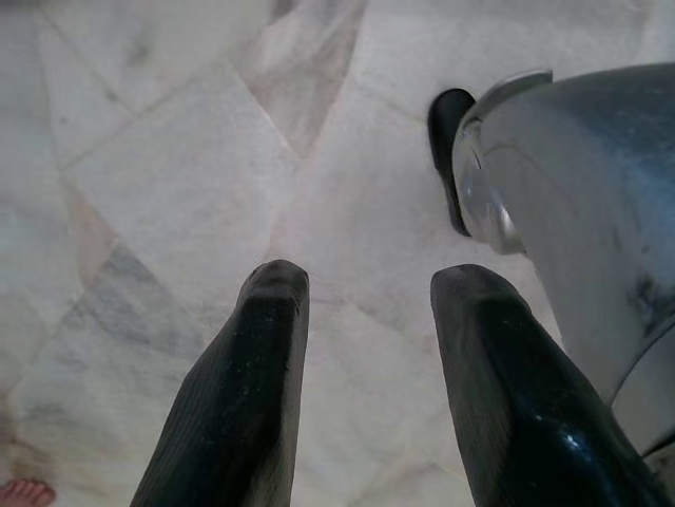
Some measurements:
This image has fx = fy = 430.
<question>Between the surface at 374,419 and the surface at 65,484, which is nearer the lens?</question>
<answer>The surface at 374,419.</answer>
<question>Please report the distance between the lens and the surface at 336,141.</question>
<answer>About 58.8 cm.</answer>
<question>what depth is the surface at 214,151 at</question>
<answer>About 60.3 cm.</answer>
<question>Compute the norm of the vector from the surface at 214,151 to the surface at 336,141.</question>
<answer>About 17.4 cm.</answer>
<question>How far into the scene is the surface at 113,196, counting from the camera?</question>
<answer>About 63.1 cm.</answer>
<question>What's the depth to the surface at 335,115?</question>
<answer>About 57.9 cm.</answer>
